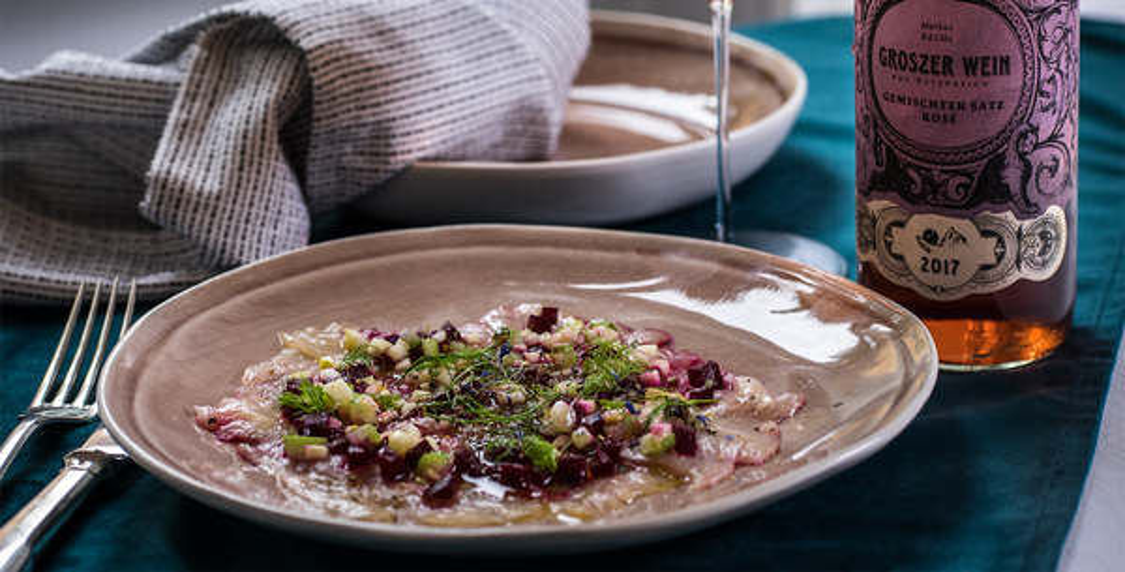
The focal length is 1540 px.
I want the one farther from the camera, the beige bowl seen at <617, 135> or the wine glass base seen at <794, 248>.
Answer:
beige bowl
